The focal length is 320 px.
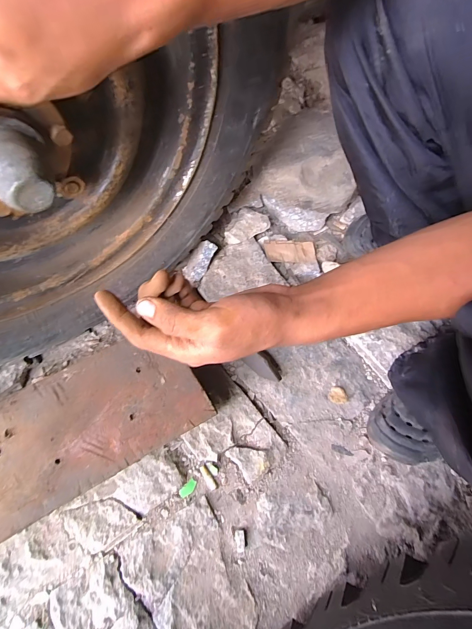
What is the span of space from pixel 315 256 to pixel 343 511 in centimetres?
43.4

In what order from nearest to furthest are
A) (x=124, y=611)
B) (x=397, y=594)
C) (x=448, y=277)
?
(x=448, y=277), (x=397, y=594), (x=124, y=611)

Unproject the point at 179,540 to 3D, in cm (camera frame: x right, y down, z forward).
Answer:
(-7.9, 31.7, 43.7)

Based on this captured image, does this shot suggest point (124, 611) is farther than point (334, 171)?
No

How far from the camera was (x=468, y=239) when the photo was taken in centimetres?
24.7

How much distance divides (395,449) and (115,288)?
480mm

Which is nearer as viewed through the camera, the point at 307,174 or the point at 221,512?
the point at 221,512

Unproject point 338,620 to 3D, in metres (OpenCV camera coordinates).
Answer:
(0.101, 0.303, 0.304)

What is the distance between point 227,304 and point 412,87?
278 mm

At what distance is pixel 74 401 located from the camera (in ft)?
1.374

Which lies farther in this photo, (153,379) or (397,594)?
(153,379)

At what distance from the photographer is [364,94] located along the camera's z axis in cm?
33.4

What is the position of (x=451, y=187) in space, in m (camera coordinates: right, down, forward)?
(0.267, -0.157, 0.389)

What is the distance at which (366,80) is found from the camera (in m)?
0.322

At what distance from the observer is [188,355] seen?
0.244 metres

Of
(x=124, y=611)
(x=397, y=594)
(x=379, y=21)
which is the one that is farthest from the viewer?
(x=124, y=611)

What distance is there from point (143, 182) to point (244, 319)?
322mm

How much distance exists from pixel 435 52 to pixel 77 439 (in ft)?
1.839

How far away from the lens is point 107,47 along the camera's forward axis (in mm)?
185

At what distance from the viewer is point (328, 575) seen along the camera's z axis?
1.373 feet

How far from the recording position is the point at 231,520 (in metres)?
0.452

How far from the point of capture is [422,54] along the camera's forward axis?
0.924 ft

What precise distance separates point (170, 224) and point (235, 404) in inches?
11.58
